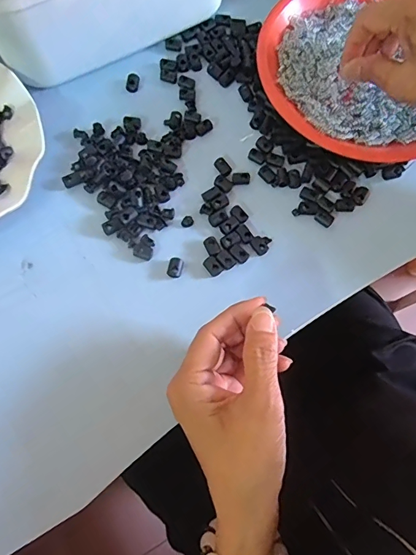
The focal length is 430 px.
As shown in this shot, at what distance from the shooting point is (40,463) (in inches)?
11.67

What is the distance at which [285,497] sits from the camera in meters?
0.36

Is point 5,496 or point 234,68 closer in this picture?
point 5,496

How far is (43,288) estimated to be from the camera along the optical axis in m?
0.33

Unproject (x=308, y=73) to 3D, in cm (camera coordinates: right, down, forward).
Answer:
(9.0, -18.3, 38.5)

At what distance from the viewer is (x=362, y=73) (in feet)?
1.14

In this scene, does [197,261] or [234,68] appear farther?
[234,68]

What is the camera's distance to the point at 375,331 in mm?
524

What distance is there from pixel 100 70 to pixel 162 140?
0.10 metres

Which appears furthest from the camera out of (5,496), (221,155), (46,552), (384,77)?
(46,552)

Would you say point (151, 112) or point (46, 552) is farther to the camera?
point (46, 552)

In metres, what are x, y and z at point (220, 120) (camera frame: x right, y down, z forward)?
(0.011, -0.141, 0.382)

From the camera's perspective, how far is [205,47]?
0.40 metres

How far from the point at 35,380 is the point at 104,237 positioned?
11.9 cm

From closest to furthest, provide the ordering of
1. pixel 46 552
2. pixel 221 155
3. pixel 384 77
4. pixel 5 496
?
pixel 5 496 → pixel 384 77 → pixel 221 155 → pixel 46 552

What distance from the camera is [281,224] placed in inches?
14.06

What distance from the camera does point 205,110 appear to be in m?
0.38

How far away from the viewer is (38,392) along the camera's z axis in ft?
1.01

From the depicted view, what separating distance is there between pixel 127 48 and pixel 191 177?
142 mm

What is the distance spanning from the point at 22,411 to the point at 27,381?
0.068ft

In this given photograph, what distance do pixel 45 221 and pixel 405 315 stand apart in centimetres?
87.7

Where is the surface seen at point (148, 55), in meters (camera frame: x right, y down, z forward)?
(-0.055, -0.205, 0.396)

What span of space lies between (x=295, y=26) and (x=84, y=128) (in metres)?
0.21
